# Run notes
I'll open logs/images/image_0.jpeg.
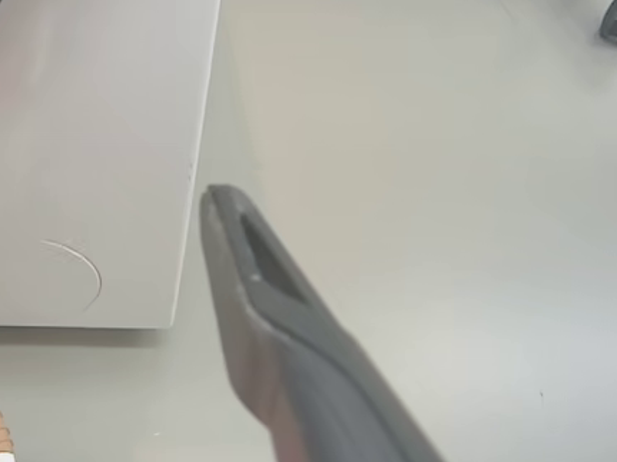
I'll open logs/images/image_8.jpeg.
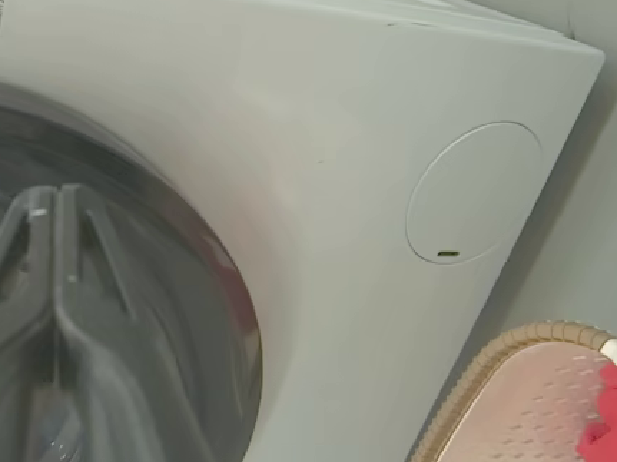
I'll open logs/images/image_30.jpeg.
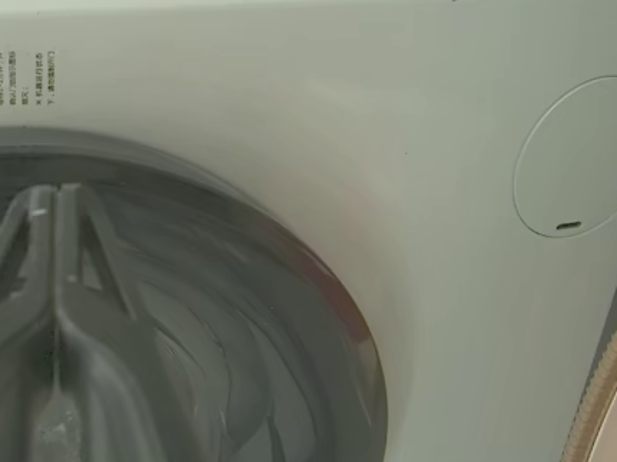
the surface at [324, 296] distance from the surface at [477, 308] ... 14 centimeters
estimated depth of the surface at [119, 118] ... 39 centimeters
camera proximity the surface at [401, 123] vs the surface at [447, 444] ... the surface at [401, 123]
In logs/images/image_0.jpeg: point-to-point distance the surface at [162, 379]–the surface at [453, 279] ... 28 centimeters
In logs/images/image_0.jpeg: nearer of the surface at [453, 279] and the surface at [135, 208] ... the surface at [135, 208]
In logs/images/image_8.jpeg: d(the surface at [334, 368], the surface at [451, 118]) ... 21 centimeters
